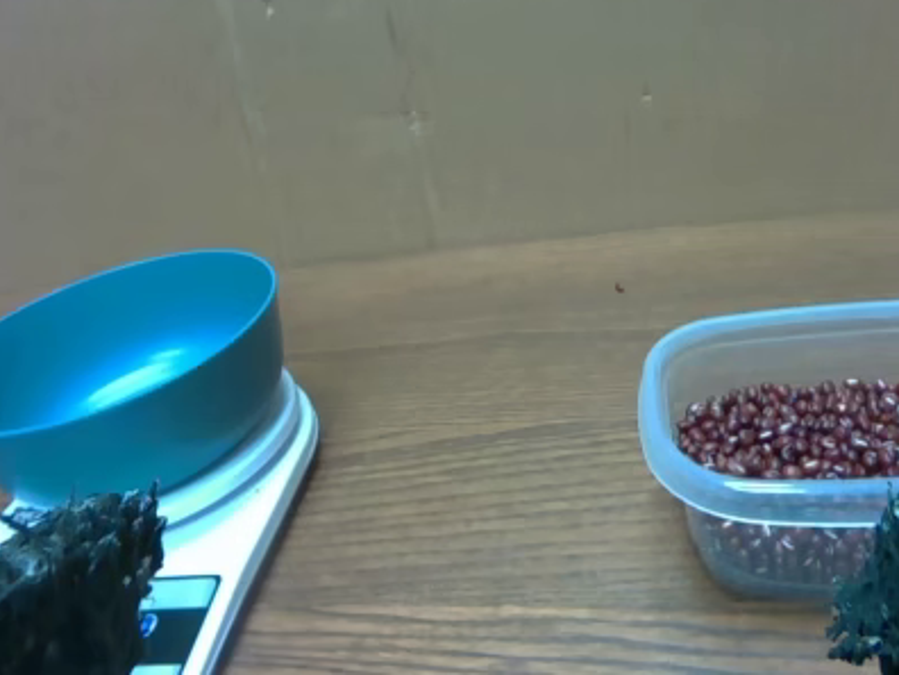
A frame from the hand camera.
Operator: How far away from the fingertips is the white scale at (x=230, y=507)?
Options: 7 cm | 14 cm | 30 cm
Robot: 30 cm
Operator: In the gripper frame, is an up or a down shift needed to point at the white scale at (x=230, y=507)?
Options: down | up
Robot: down
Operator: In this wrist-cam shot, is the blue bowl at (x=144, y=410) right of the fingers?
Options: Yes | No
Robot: No
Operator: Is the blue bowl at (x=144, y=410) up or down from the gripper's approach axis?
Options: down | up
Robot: down
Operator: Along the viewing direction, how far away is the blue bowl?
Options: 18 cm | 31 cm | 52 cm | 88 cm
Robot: 31 cm
